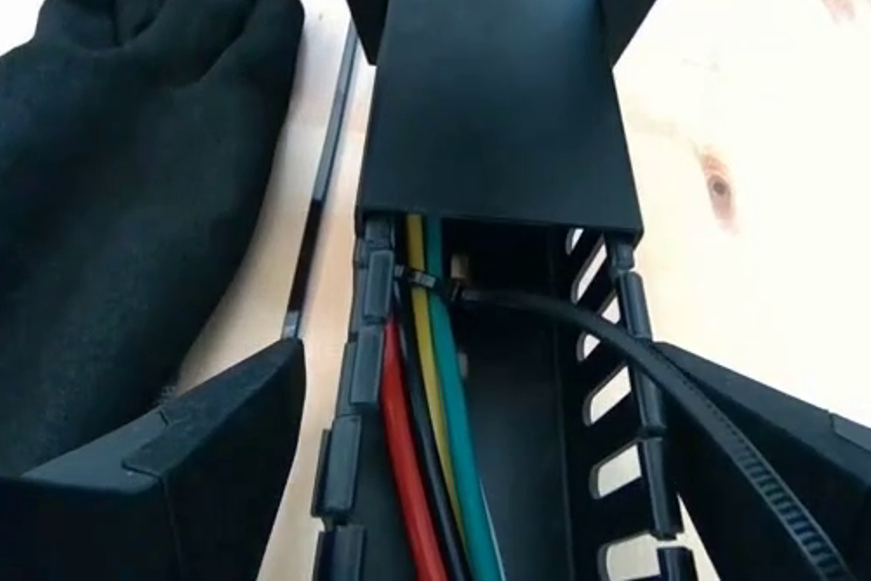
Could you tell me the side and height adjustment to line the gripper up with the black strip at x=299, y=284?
left by 1.7 inches; up by 0.2 inches
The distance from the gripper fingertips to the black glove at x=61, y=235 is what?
3.9 inches
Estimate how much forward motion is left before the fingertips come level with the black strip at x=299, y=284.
1.3 inches
